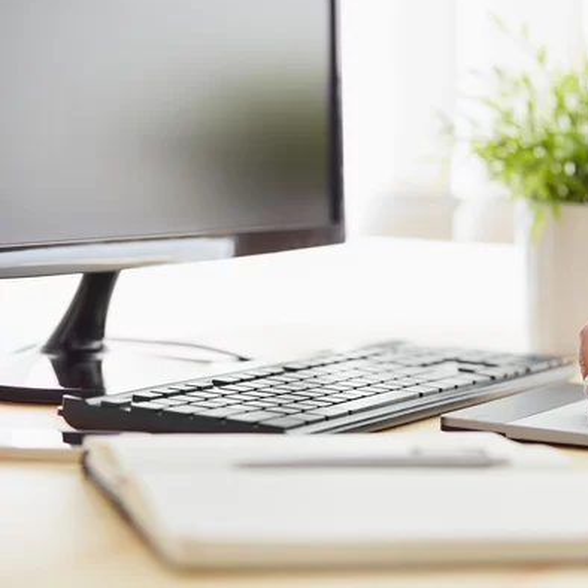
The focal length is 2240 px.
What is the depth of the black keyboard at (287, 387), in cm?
132.4
